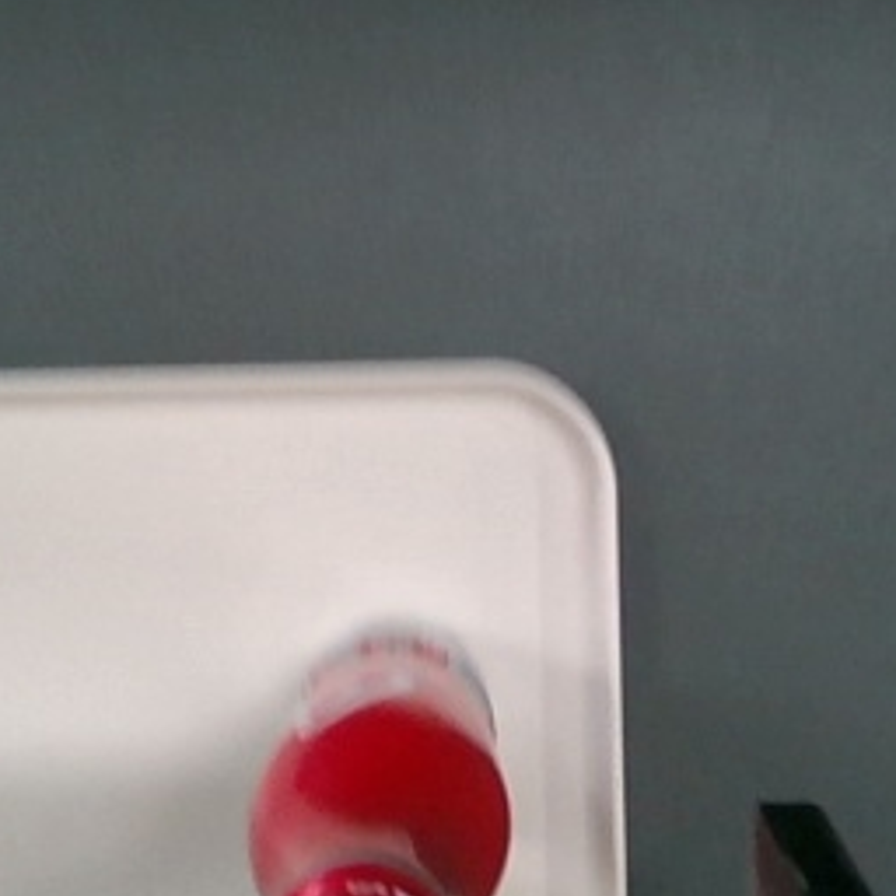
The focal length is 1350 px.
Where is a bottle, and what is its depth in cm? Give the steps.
Pixel: (383, 803)
Opposite edges: (253, 859), (505, 859)
Size in the image = 505 − 253 = 252 px
True size ≈ 5.2 cm
Depth = focal length × true size ÷ size in the image = 1350 × 5.2 ÷ 252 = 27.9 cm
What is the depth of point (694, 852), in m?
0.359
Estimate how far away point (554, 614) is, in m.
0.362
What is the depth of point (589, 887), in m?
0.356
